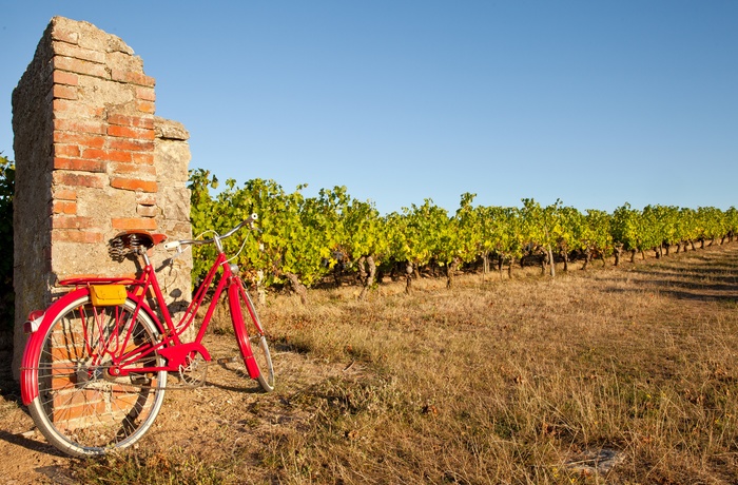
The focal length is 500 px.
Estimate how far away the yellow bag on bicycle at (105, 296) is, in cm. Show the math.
Opposite edges: (90, 295), (127, 294)
Physical size ≈ 23.7 cm
Apparent size = √((127 - 90)² + (295 - 294)²) = 37 px
Distance from the camera = focal length · physical size / apparent size = 500 · 23.7 / 37 = 320.3 cm
